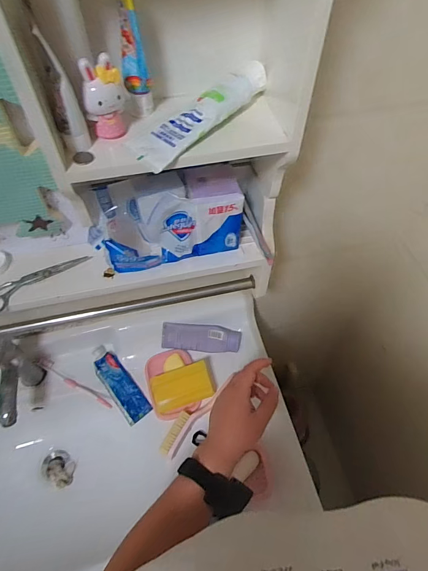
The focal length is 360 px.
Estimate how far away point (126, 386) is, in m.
0.718
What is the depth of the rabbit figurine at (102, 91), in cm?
32.5
